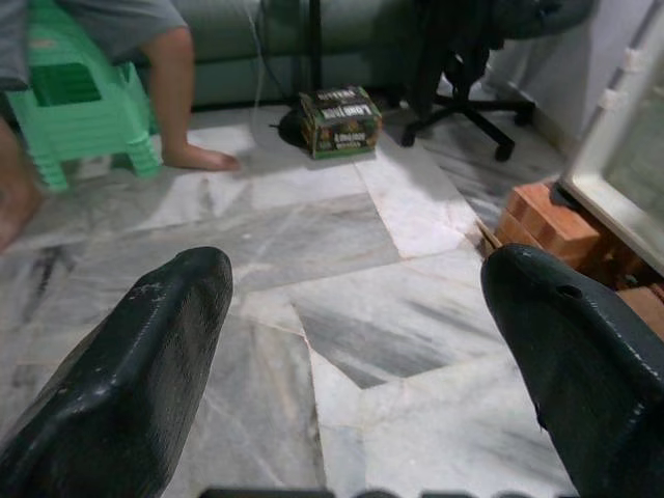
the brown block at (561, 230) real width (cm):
9.5
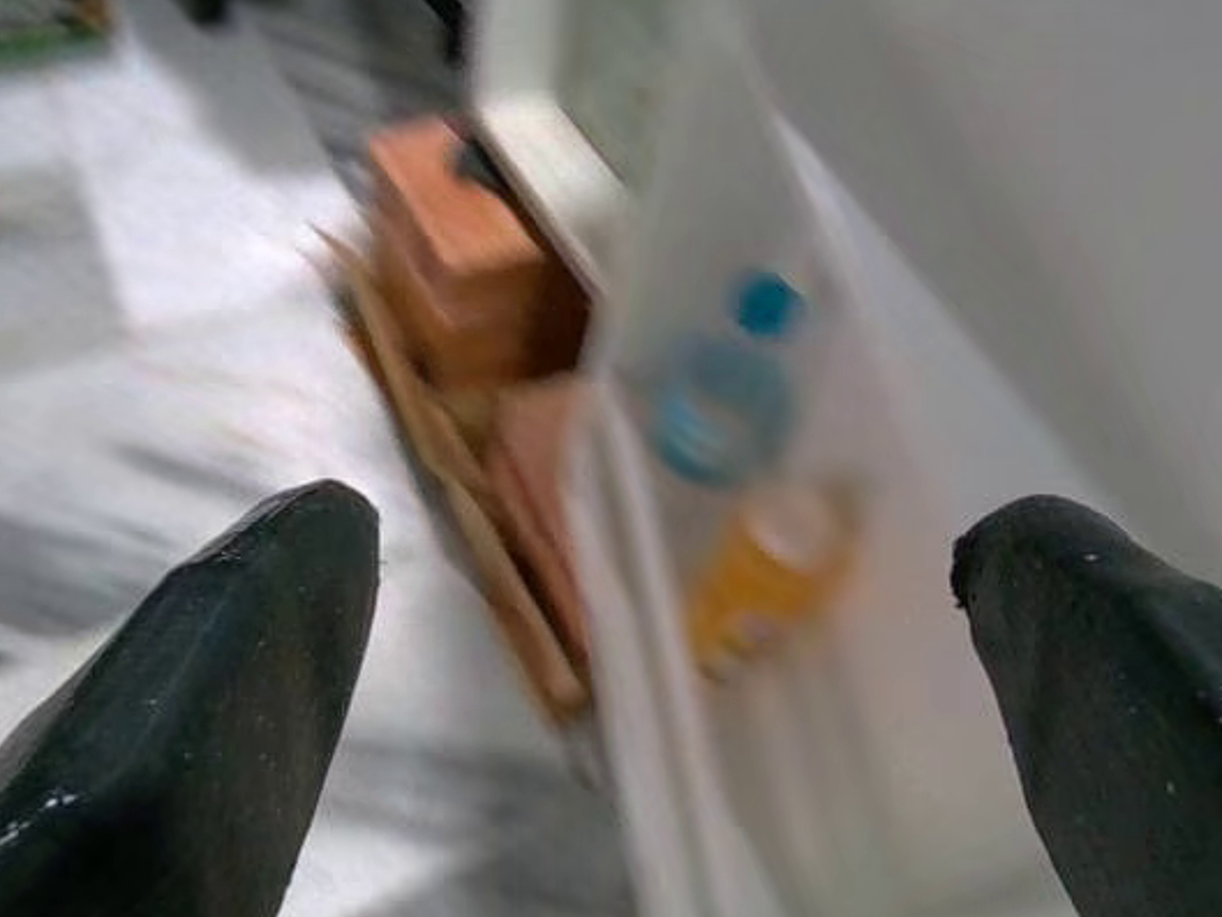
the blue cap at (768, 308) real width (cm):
2.8
